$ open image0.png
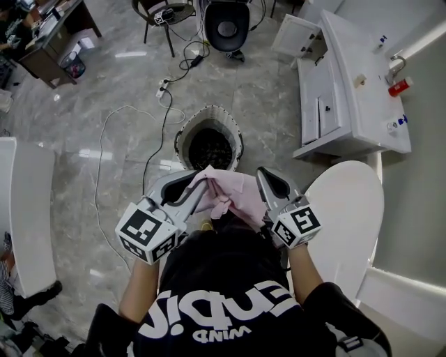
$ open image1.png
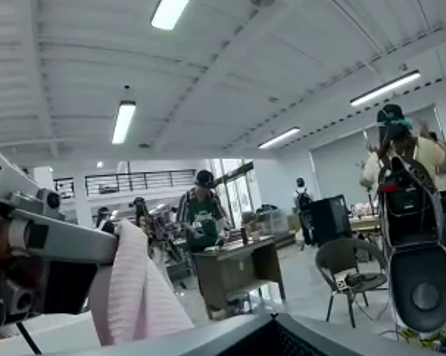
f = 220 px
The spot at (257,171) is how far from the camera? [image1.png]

The camera is separated from the spot at (257,171) by 4.6 m.

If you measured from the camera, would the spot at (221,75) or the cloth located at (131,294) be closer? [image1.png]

Of the cloth located at (131,294) and the spot at (221,75), the one nearer the lens is the cloth located at (131,294).

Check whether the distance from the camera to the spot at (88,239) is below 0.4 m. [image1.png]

Yep.

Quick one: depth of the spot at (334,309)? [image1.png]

The spot at (334,309) is at a depth of 1.6 m.

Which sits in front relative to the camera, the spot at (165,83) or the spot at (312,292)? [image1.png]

Weighing the spot at (165,83) against the spot at (312,292) for camera distance, the nearer is the spot at (312,292).

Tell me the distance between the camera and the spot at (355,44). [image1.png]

Measured from the camera, the spot at (355,44) is 2.3 m away.

